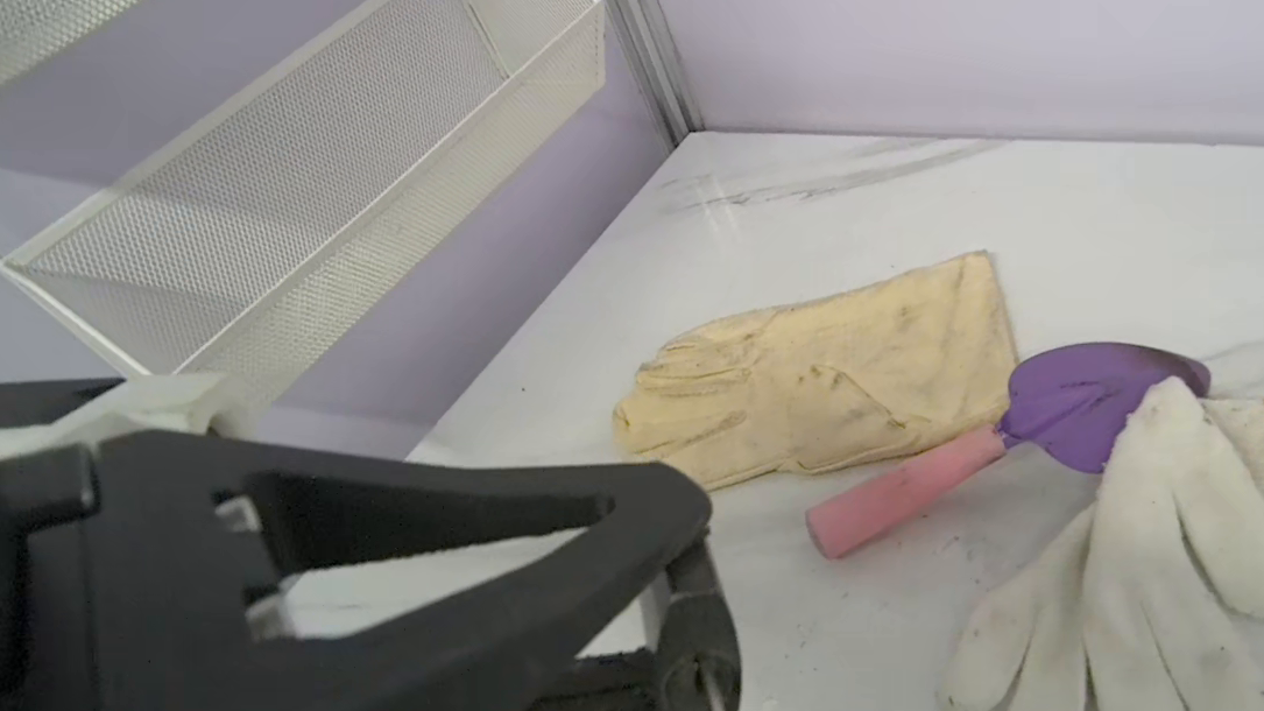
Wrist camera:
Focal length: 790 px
Given the white glove at [1107, 617] and the tan glove at [867, 374], return the one closer to the camera. Answer in a sentence.
Out of the white glove at [1107, 617] and the tan glove at [867, 374], closest to the camera is the white glove.
How long is the tan glove at [867, 374] from one end to the other? Answer in a sentence.
The longest measurement of the tan glove at [867, 374] is around 24.3 cm.
